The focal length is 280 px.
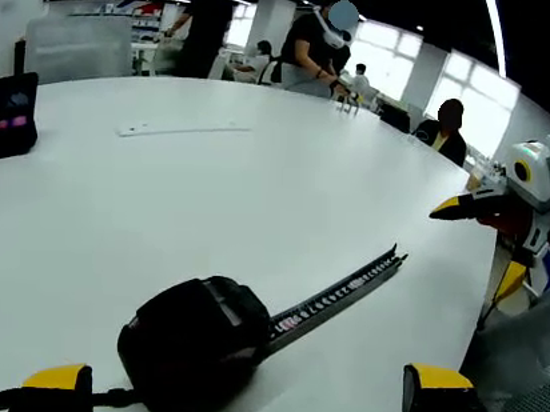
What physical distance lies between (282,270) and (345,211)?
0.634 ft

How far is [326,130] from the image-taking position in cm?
87.8

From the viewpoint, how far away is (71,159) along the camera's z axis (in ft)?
1.101

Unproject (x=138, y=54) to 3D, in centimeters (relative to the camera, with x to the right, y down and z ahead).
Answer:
(-180.0, -214.6, 314.5)

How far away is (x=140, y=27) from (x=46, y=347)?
664.4 cm

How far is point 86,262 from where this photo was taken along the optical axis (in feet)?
0.687

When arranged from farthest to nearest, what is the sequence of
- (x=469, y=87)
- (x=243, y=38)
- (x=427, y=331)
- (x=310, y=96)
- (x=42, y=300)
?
(x=243, y=38), (x=469, y=87), (x=310, y=96), (x=427, y=331), (x=42, y=300)

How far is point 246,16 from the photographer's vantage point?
5.684 metres

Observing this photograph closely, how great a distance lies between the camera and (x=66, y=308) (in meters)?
0.166

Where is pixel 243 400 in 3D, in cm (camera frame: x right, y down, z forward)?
(-2.0, 13.2, 15.9)

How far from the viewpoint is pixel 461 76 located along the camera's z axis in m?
4.222

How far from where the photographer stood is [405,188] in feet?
2.151

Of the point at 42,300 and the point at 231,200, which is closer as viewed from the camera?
the point at 42,300

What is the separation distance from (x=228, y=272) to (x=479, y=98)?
5905 millimetres

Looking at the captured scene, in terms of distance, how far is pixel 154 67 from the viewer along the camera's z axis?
2736mm

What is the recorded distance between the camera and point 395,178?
70.4 cm

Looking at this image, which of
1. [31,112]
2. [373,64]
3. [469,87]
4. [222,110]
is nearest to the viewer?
[31,112]

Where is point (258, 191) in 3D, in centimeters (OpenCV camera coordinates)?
(-2.4, -2.1, 40.2)

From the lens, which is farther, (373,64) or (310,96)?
(373,64)

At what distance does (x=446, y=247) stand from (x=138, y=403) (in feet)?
1.750

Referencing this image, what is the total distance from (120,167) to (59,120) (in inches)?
10.57

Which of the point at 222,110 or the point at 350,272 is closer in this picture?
the point at 350,272

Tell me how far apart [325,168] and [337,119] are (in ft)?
2.139
